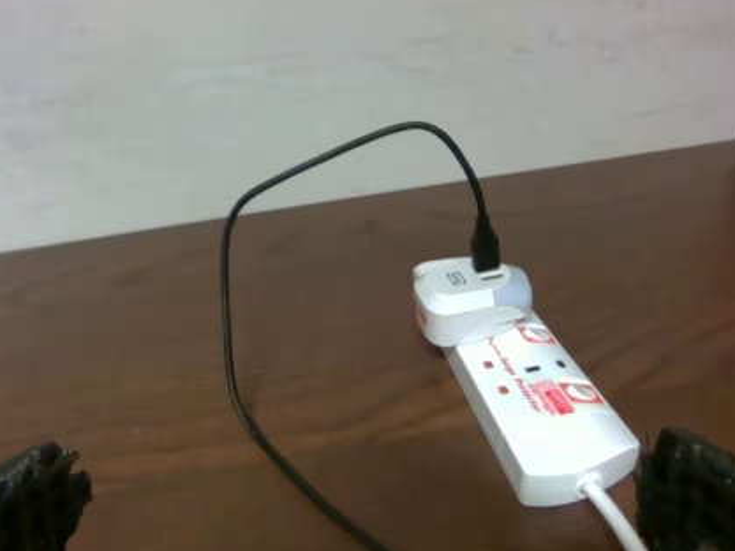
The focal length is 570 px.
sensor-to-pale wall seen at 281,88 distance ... 54.8 centimetres
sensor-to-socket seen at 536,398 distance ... 30.6 centimetres
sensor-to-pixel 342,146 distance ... 57.7 centimetres
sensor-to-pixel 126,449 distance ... 32.6 centimetres
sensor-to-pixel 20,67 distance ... 49.5 centimetres
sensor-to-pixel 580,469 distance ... 26.8 centimetres
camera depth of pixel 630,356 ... 36.7 centimetres
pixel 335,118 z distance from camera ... 57.1 centimetres
